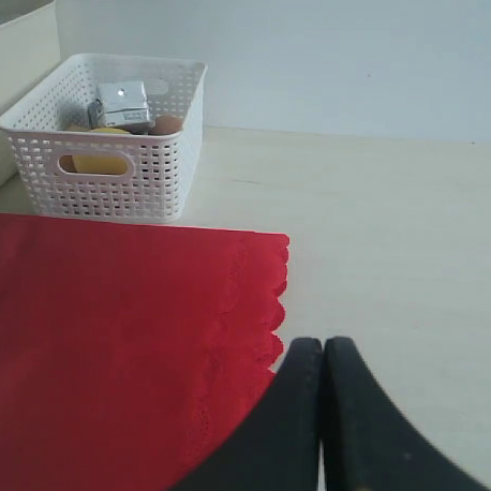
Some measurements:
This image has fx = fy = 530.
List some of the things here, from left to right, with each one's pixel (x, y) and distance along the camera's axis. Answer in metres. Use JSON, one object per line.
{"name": "brown round object", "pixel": [65, 162], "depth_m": 0.450}
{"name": "yellow object", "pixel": [86, 163], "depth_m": 0.448}
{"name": "brown round object", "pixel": [164, 125], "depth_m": 0.575}

